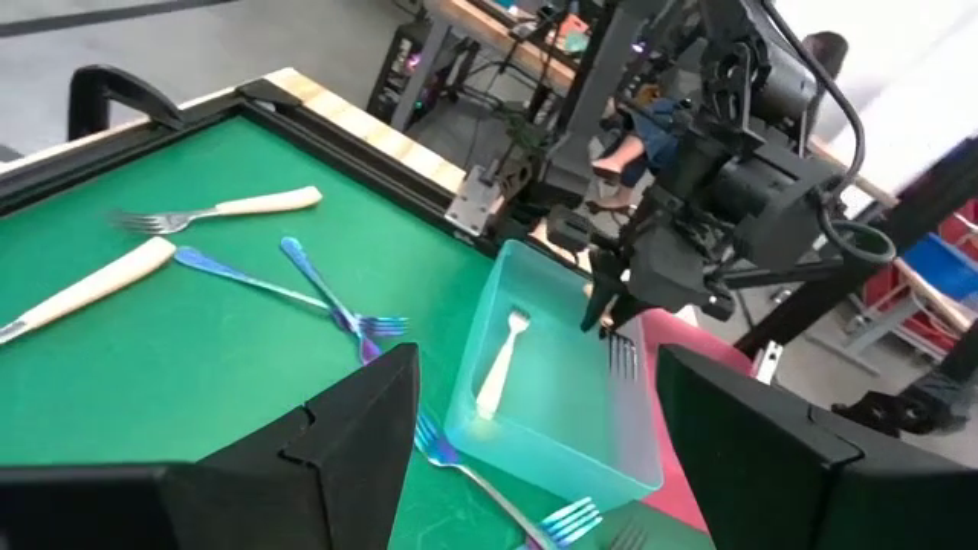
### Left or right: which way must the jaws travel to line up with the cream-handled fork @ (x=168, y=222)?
Left.

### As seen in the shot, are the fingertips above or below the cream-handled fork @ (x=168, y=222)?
Below.

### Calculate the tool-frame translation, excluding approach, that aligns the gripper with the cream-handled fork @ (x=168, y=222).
Left: 0.293 m, then down: 0.043 m.

